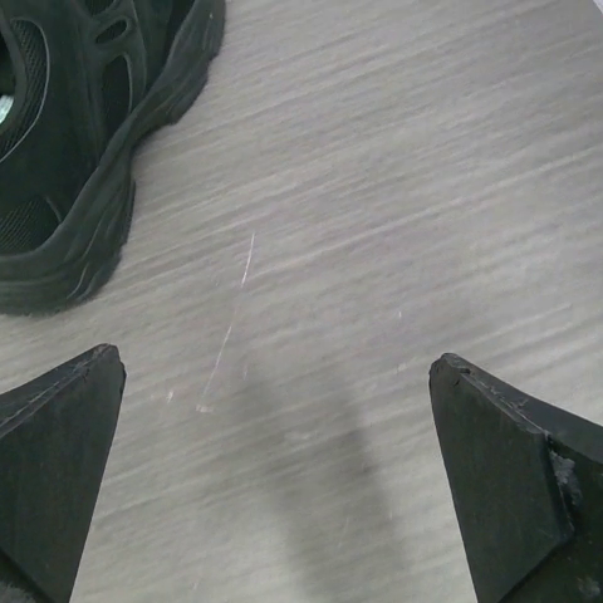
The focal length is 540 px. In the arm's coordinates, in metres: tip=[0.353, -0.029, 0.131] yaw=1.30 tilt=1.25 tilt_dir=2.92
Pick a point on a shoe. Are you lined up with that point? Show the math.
Shoe: at (53, 78)
Going straight down, the gripper lands at: (315, 426)
Gap right in the image ≈ -0.102 m
Gap up in the image ≈ 0.136 m
Image right, in the arm's axes = (cos(yaw), sin(yaw)) = (cos(1.30), sin(1.30)) = (0.267, 0.964)
Image up, in the arm's axes = (-sin(yaw), cos(yaw)) = (-0.964, 0.267)
Move = gap right · image right + gap up · image up = -0.102 · (0.267, 0.964) + 0.136 · (-0.964, 0.267) = (-0.158, -0.062) m
New position = tip + move = (0.353, -0.029) + (-0.158, -0.062) = (0.195, -0.091) m
Length of the move = √((-0.158)² + (-0.062)²) = 0.170 m
Lined up (within 0.02 m)? 0.170 ≥ 0.02, so no
